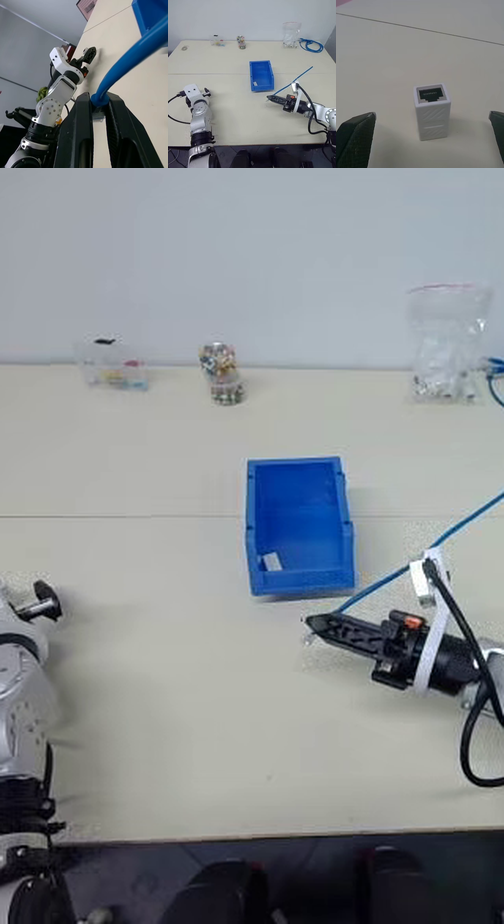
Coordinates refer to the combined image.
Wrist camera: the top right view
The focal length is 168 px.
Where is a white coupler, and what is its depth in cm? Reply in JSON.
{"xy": [432, 121], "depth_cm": 10.2}
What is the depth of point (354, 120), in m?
0.08
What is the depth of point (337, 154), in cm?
5.8
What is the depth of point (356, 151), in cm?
6.9
